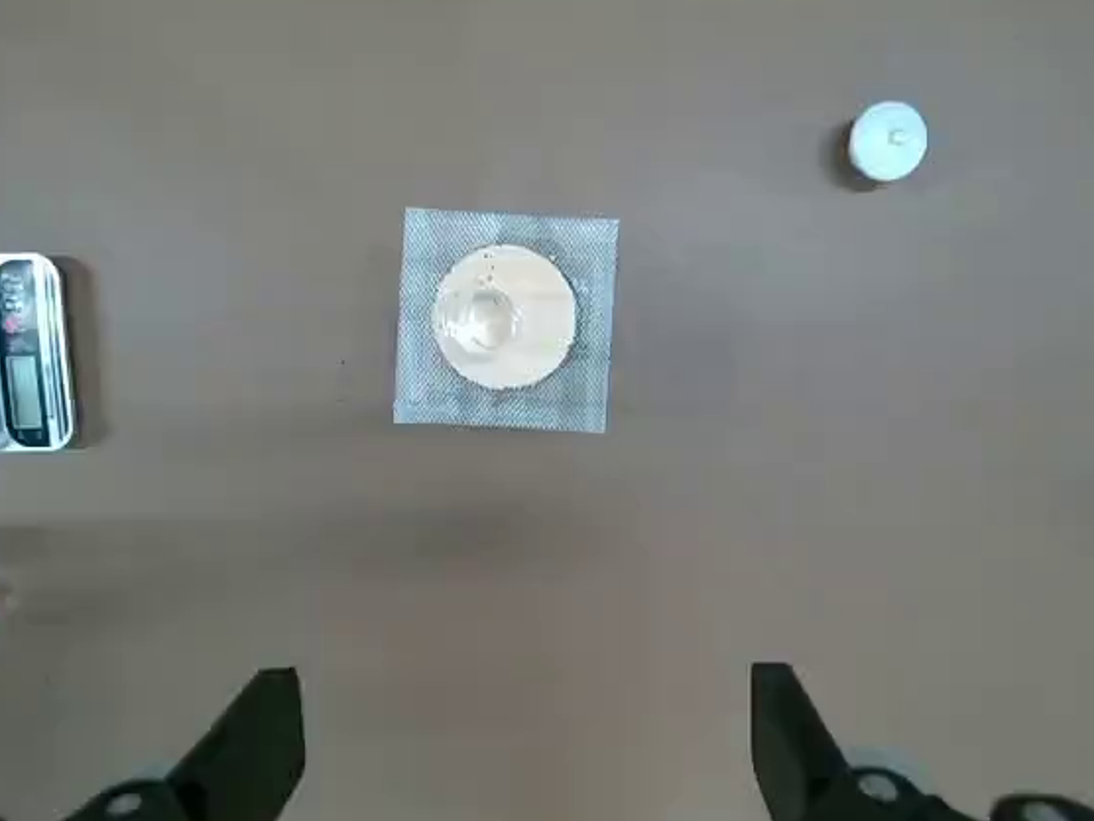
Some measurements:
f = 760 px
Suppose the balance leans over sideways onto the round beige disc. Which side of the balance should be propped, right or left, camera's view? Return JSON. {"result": "right"}
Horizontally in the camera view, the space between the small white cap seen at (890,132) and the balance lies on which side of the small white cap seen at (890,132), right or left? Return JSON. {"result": "left"}
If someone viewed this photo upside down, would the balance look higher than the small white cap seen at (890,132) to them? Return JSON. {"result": "yes"}
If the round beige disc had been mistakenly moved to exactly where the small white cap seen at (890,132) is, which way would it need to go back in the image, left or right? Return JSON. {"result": "left"}
